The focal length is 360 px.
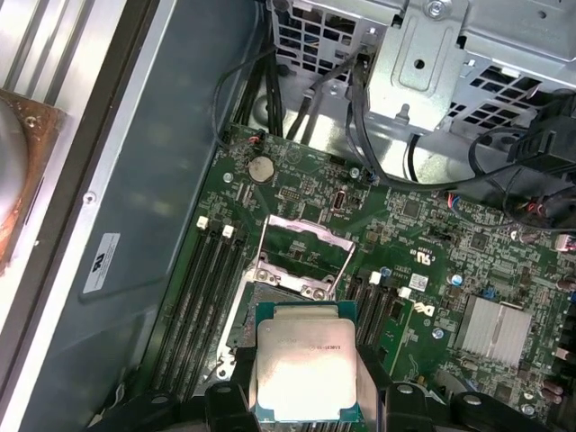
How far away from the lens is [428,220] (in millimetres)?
282

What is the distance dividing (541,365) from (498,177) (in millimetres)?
148

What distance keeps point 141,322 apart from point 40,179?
160mm

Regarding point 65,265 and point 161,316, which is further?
point 161,316

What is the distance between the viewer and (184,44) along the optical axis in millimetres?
163

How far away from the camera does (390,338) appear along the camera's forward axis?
274 mm

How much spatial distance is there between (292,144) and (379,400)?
0.214 m

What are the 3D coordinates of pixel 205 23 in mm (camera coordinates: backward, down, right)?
(-182, -101, -41)

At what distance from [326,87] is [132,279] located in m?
0.212

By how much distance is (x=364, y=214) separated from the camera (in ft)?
0.927

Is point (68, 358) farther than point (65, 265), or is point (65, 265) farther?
point (68, 358)

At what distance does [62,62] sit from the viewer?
1.032 feet

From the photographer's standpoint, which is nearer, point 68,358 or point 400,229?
point 68,358

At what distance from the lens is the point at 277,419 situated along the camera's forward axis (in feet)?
0.507

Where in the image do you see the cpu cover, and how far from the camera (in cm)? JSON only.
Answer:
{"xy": [302, 225], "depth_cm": 28.0}

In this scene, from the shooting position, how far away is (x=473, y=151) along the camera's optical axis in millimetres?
271

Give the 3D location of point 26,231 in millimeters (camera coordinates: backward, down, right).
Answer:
(-306, 10, -225)

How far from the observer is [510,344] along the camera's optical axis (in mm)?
264
